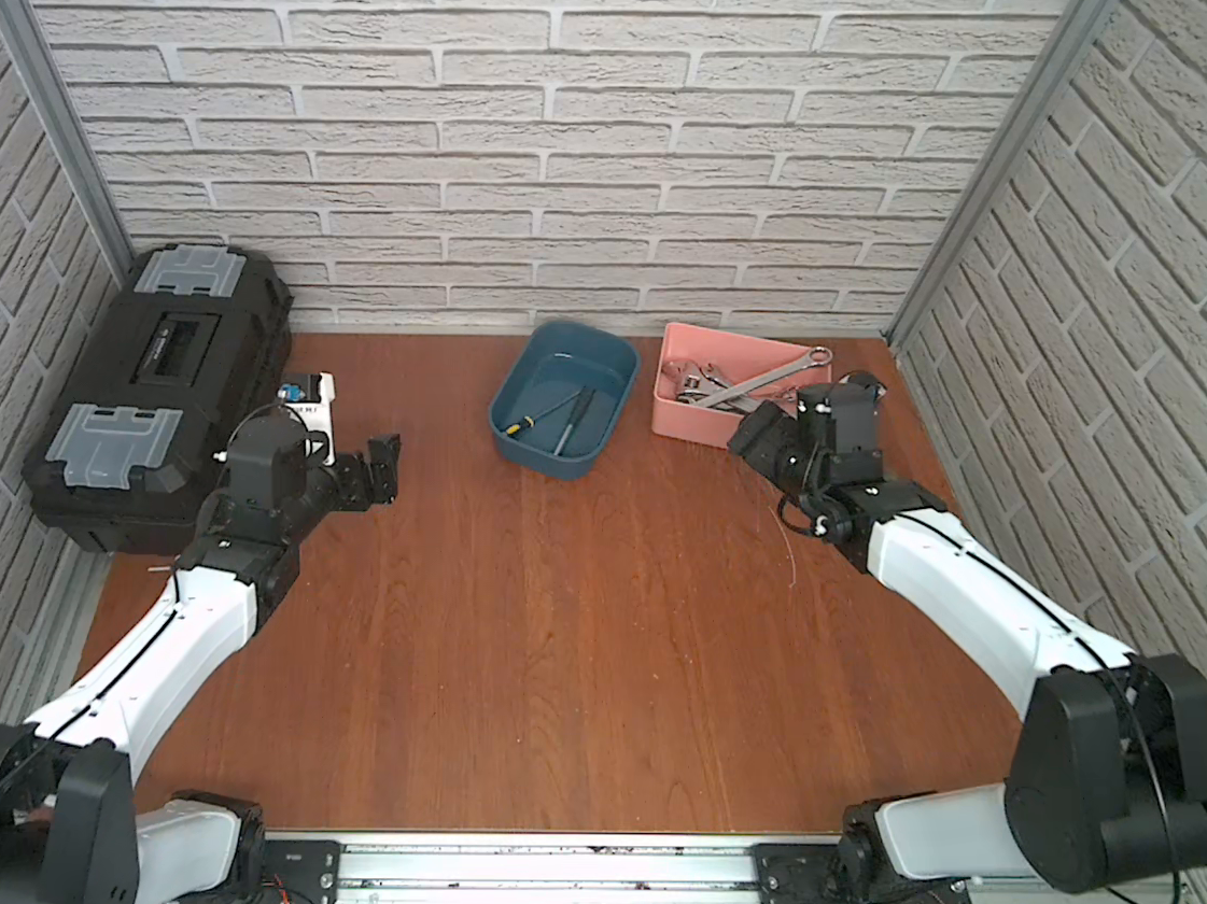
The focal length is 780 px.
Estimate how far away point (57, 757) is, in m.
0.439
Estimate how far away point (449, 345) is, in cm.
120.9
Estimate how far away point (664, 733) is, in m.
0.854
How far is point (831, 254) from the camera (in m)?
1.162
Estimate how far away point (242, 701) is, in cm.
87.2
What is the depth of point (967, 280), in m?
1.109
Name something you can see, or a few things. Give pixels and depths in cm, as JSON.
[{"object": "black tool in teal bin", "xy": [575, 397], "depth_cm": 114.5}, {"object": "black yellow screwdriver", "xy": [524, 421], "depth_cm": 110.4}]
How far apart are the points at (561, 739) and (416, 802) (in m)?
0.166
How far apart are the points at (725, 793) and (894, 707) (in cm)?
22.6
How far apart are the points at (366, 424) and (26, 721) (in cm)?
69.4
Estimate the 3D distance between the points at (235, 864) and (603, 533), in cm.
55.4
